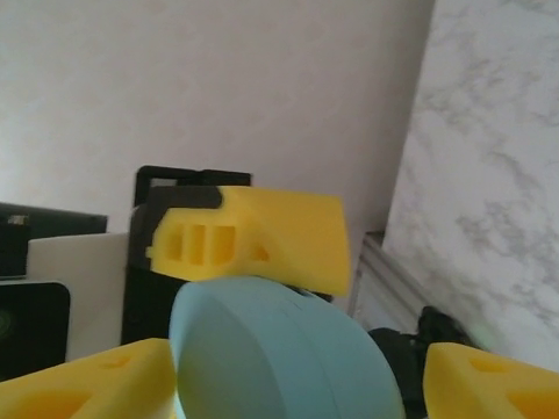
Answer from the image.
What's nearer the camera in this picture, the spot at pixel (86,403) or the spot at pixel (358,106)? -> The spot at pixel (86,403) is closer to the camera.
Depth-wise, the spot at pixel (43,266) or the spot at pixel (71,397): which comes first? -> It's the spot at pixel (71,397).
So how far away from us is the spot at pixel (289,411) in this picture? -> 71 mm or so.
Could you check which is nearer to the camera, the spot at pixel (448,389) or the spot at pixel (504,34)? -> It's the spot at pixel (448,389).
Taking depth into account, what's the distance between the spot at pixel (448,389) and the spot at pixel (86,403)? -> Best guess: 58 mm.
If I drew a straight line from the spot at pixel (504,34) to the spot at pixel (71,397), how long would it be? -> Close to 550 mm.
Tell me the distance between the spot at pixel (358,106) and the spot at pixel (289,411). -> Approximately 683 mm.
